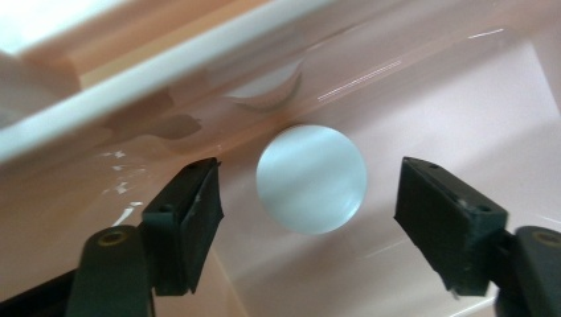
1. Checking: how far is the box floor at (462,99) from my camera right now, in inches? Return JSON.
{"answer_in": 6.1}
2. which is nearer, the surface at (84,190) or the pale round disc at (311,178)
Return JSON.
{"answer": "pale round disc at (311,178)"}
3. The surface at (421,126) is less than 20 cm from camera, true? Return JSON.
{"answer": true}
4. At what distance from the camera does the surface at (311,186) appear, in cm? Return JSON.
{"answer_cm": 10.2}
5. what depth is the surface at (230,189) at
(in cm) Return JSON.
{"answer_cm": 16.0}
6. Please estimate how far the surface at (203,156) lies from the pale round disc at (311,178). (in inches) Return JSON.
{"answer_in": 3.0}
